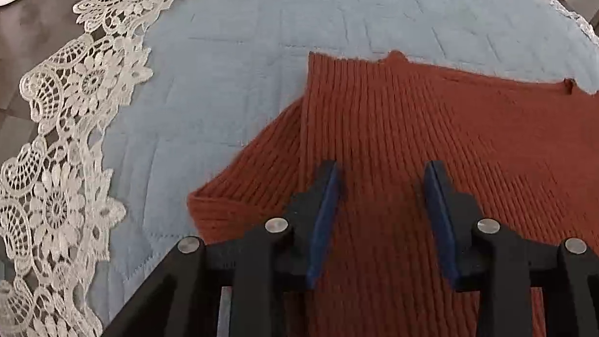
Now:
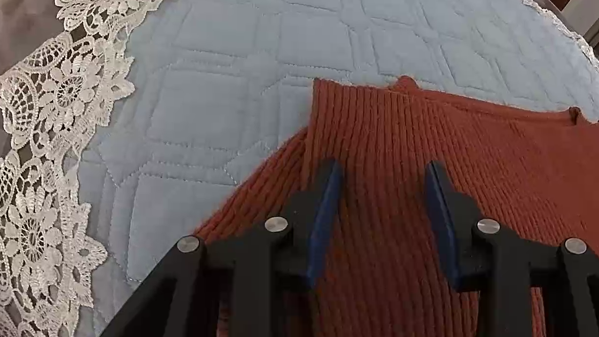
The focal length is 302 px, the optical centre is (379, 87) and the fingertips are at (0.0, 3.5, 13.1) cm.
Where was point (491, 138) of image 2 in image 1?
[482, 109]
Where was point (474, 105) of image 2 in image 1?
[463, 76]
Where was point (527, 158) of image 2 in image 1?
[521, 129]
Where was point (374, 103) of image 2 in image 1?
[365, 76]
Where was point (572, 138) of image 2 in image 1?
[568, 108]
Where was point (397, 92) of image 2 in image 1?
[386, 65]
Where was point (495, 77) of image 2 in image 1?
[487, 52]
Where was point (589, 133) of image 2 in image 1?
[587, 103]
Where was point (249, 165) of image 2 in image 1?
[255, 130]
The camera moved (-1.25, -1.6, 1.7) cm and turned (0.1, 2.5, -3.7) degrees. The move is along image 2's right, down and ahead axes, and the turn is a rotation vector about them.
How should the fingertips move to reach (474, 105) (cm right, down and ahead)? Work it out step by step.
Match in image 1: (463, 76)
Lens distortion: small
Corrected for the turn = (463, 76) rotated by (-0.1, -2.5, 3.7) degrees = (449, 82)
Shift in x = 449 − 474 = -25 px
Pixels from centre = 449 − 379 = 70 px
Depth = (focal length × move right − pixels from centre × move ahead) ÷ shift = (302 × (-1.25) − 70 × 1.7) ÷ (-25) = (-377.5 − 119) ÷ (-25) = -496.5 ÷ (-25) = 19.9 cm
Right of the camera ≈ 6.5 cm
Down from the camera ≈ 1.2 cm
Offset = (right, down, depth) − fingertips = (6.5, 1.2, 19.9) − (0.0, 3.5, 13.1) = (6.5, -2.3, 6.8) cm
Between the fingers? no
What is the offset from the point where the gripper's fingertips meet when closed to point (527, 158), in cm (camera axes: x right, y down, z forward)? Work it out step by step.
Match in image 1: (521, 129)
Lens distortion: too large to triangulate
Estimated depth ≈ 17.3 cm
Right of the camera ≈ 9.5 cm
Down from the camera ≈ 4.6 cm
Offset = (right, down, depth) − fingertips = (9.5, 4.6, 17.3) − (0.0, 3.5, 13.1) = (9.5, 1.1, 4.2) cm
Between the fingers? no
